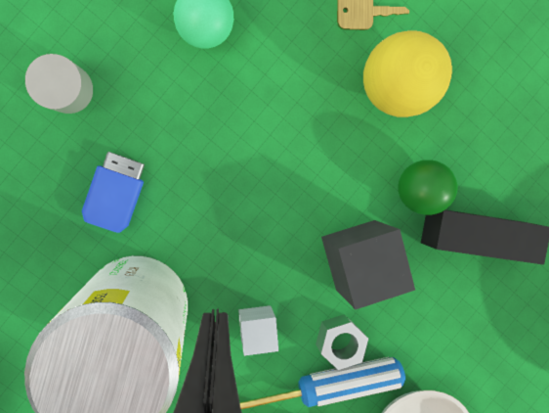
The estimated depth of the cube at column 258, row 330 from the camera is 12 in.
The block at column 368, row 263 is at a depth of 12 in.
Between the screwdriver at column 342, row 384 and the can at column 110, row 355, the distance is 7 in.
